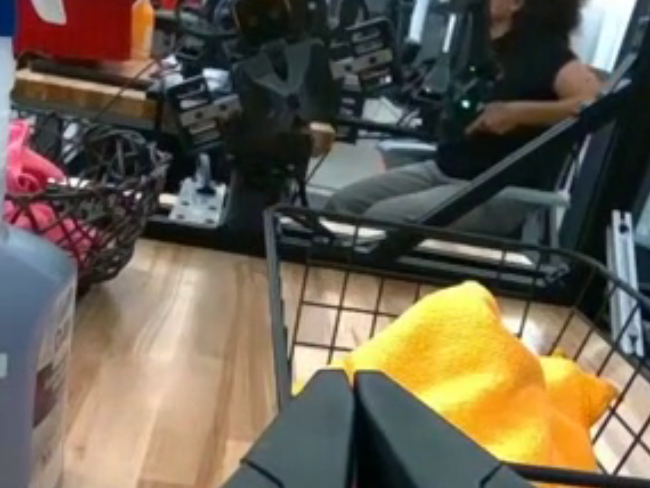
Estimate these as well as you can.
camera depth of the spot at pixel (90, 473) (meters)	0.382
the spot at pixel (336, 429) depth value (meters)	0.082
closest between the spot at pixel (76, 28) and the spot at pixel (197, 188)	spot at pixel (197, 188)
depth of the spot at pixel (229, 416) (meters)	0.462
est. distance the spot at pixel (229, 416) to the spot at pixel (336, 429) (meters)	0.395
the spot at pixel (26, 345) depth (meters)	0.273
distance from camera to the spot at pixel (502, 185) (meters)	0.775
